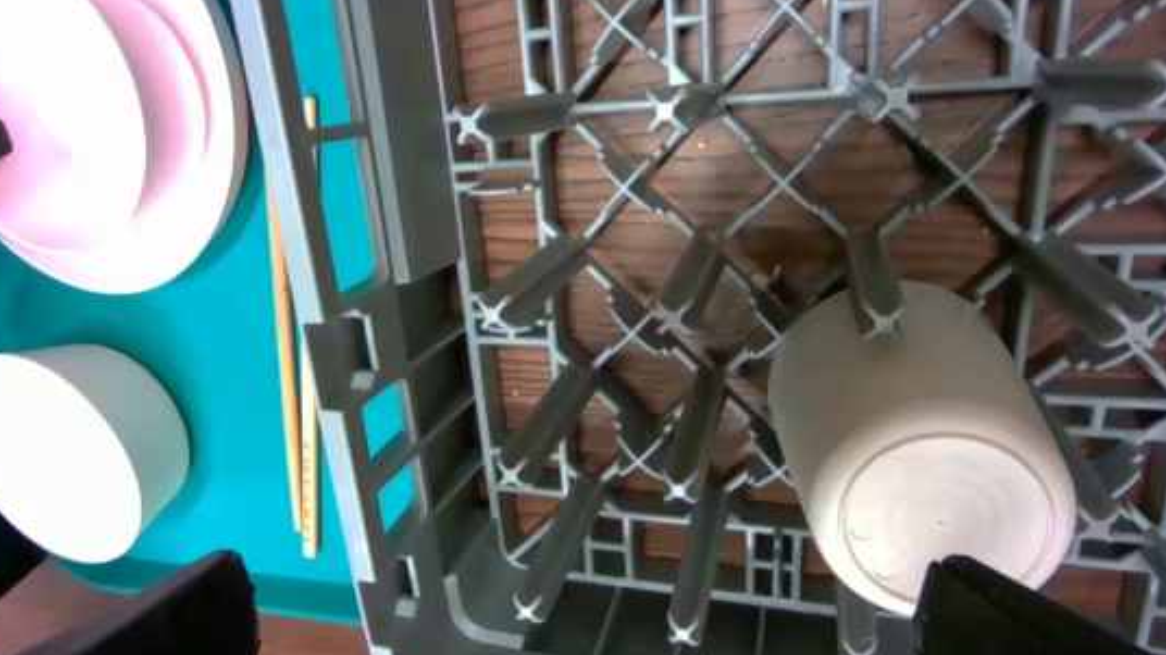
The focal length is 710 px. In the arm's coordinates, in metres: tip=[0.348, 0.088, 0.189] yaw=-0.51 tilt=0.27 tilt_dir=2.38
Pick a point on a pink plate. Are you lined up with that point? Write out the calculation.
Pink plate: pixel (11, 53)
Going straight down, the gripper lands at: (691, 331)
Error right in the image ~ -0.296 m
Error up in the image ~ 0.072 m
Image right, in the arm's axes = (cos(yaw), sin(yaw)) = (cos(-0.51), sin(-0.51)) = (0.873, -0.488)
Image up, in the arm's axes = (-sin(yaw), cos(yaw)) = (0.488, 0.873)
Move = error right * image right + error up * image up = -0.296 * (0.873, -0.488) + 0.072 * (0.488, 0.873) = (-0.223, 0.207) m
Goal = tip + move = (0.348, 0.088) + (-0.223, 0.207) = (0.125, 0.295) m
Length of the move = sqrt((-0.223)**2 + 0.207**2) = 0.304 m
Lined up (within 0.02 m)? 0.304 >= 0.02, so no
